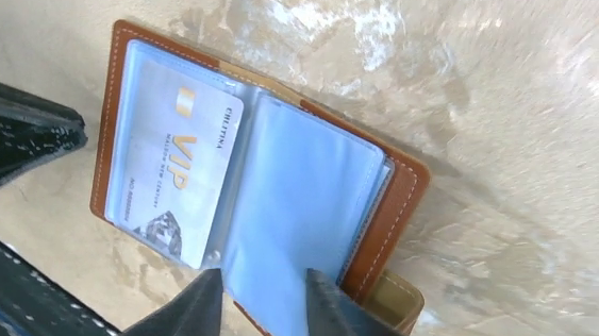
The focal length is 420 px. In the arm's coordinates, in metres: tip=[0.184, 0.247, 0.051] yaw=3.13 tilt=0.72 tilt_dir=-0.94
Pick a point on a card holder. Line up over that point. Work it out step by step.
Card holder: at (372, 192)
Going straight down, the gripper lands at: (288, 259)
Error right in the picture ≈ 0.034 m
Error up in the picture ≈ 0.032 m
Picture right, in the arm's axes = (cos(yaw), sin(yaw)) = (cos(3.13), sin(3.13)) = (-1.000, 0.012)
Picture up, in the arm's axes = (-sin(yaw), cos(yaw)) = (-0.012, -1.000)
Move = error right × picture right + error up × picture up = 0.034 × (-1.000, 0.012) + 0.032 × (-0.012, -1.000) = (-0.034, -0.032) m
Goal = tip + move = (0.184, 0.247) + (-0.034, -0.032) = (0.150, 0.215) m
Distance to move = √((-0.034)² + (-0.032)²) = 0.047 m
Lined up already (within 0.02 m)? 0.047 ≥ 0.02, so no
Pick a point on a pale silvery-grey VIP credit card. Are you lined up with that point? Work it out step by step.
Pale silvery-grey VIP credit card: at (186, 120)
Going straight down, the gripper lands at: (288, 259)
Error right in the picture ≈ -0.053 m
Error up in the picture ≈ 0.051 m
Picture right, in the arm's axes = (cos(yaw), sin(yaw)) = (cos(3.13), sin(3.13)) = (-1.000, 0.012)
Picture up, in the arm's axes = (-sin(yaw), cos(yaw)) = (-0.012, -1.000)
Move = error right × picture right + error up × picture up = -0.053 × (-1.000, 0.012) + 0.051 × (-0.012, -1.000) = (0.052, -0.052) m
Goal = tip + move = (0.184, 0.247) + (0.052, -0.052) = (0.236, 0.195) m
Distance to move = √(0.052² + (-0.052)²) = 0.074 m
Lined up (within 0.02 m)? 0.074 ≥ 0.02, so no
